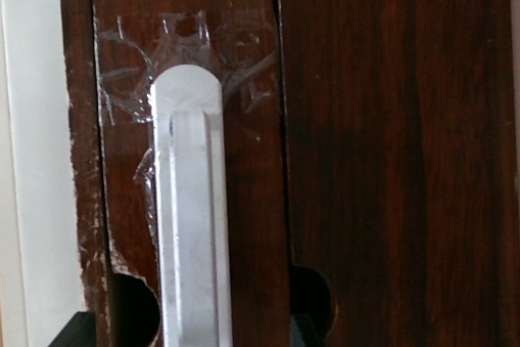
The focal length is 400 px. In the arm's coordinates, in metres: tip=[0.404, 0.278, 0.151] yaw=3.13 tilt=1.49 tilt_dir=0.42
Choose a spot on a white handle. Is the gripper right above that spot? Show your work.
White handle: pixel (191, 254)
Spot straight below the gripper: (189, 304)
Error right in the image ≈ -0.009 m
Error up in the image ≈ 0.019 m
Image right, in the arm's axes = (cos(yaw), sin(yaw)) = (cos(3.13), sin(3.13)) = (-1.000, 0.012)
Image up, in the arm's axes = (-sin(yaw), cos(yaw)) = (-0.012, -1.000)
Move = error right × image right + error up × image up = -0.009 × (-1.000, 0.012) + 0.019 × (-0.012, -1.000) = (0.009, -0.019) m
New position = tip + move = (0.404, 0.278) + (0.009, -0.019) = (0.413, 0.259) m
Length of the move = √(0.009² + (-0.019)²) = 0.021 m
Lined up (within 0.02 m)? 0.021 ≥ 0.02, so no
